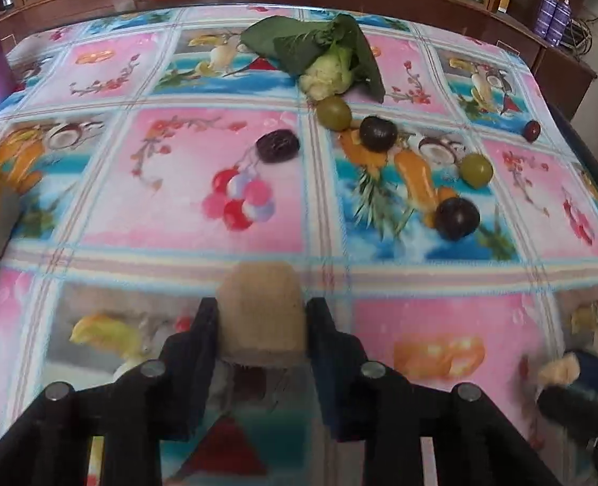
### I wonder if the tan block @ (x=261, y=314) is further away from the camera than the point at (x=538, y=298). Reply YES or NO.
NO.

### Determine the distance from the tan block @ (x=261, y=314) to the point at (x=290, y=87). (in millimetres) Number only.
214

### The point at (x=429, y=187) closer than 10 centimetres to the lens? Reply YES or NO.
NO.

